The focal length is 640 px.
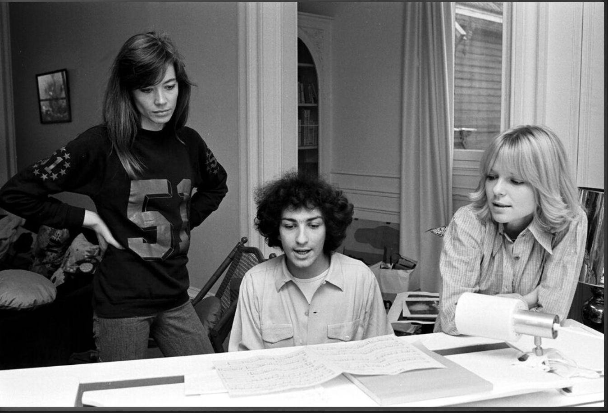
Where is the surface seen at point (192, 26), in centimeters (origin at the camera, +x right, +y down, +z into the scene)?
(-41, -67, 236)

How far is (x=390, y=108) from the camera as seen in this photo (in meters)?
3.90

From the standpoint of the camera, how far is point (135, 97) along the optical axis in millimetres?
1653

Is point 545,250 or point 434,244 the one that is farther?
point 434,244

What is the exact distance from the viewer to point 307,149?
152 inches

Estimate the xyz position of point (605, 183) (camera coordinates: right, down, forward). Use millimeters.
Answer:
(678, -53, 1440)

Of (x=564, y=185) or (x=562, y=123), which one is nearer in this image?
(x=564, y=185)

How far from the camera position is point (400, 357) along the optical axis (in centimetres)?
133

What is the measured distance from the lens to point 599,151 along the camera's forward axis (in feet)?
6.16

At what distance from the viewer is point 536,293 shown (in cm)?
167

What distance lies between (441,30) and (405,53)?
269 mm

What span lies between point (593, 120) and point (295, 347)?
112 cm

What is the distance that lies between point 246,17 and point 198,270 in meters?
0.91

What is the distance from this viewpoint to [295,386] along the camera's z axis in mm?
1265

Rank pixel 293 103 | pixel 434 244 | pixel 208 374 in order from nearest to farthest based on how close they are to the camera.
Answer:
1. pixel 208 374
2. pixel 293 103
3. pixel 434 244

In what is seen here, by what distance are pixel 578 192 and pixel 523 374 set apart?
0.72 metres

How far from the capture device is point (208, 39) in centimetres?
237

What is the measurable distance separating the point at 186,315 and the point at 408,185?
221 centimetres

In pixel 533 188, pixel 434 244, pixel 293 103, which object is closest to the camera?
pixel 533 188

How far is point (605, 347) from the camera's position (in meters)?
1.43

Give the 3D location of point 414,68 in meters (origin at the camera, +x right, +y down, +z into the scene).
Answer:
(0.64, -0.79, 3.68)

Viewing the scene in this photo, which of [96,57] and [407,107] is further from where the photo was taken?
[407,107]

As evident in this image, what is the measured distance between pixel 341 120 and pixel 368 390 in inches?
114
